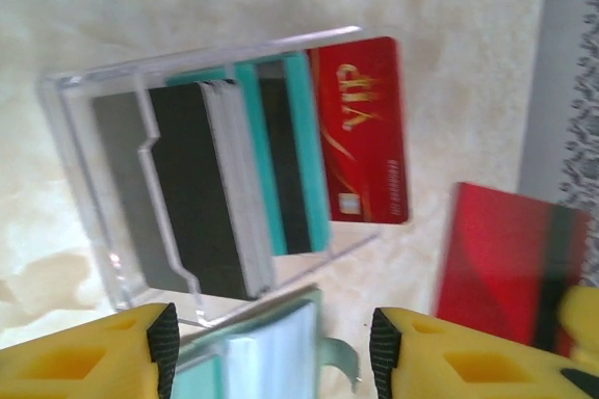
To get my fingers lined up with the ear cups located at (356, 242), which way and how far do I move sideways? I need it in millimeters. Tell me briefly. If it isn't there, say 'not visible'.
not visible

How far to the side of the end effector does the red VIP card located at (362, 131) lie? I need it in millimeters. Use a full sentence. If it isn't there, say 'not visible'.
To be in line with the red VIP card located at (362, 131), the fingertips should slide 39 millimeters to the right.

